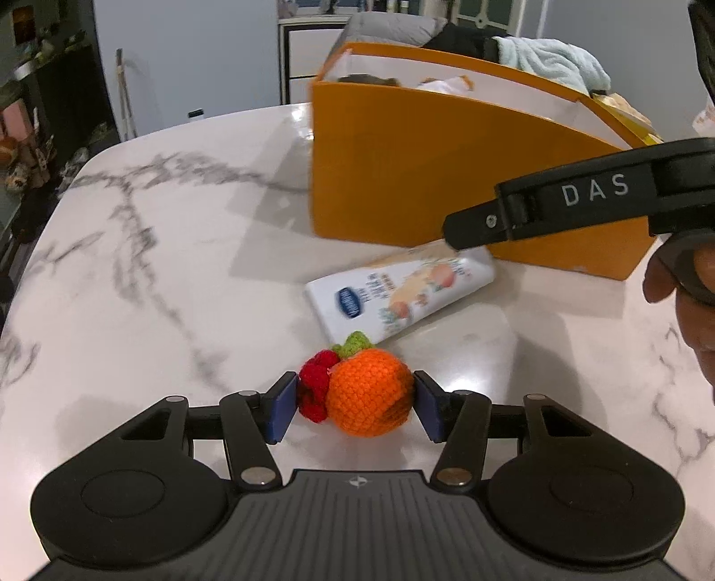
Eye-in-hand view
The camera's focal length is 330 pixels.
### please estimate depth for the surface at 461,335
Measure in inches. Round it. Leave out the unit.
8

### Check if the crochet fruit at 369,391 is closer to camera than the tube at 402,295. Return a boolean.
true

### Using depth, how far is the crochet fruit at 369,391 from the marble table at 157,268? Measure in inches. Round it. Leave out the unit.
8

